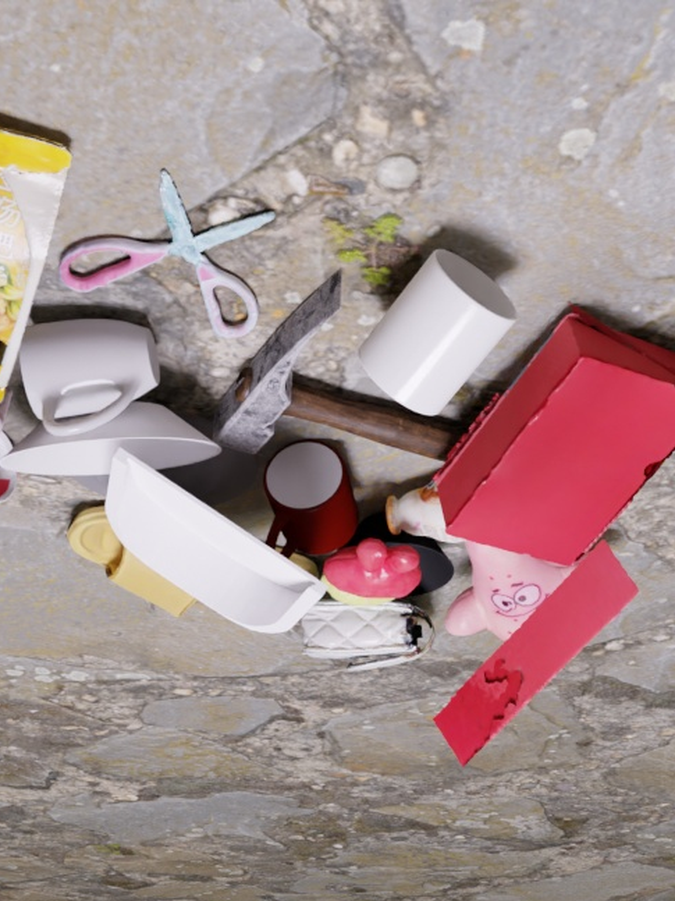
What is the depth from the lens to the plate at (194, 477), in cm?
115.0
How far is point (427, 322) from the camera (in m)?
0.875
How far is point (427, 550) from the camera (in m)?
1.221
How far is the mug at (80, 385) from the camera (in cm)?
94.8
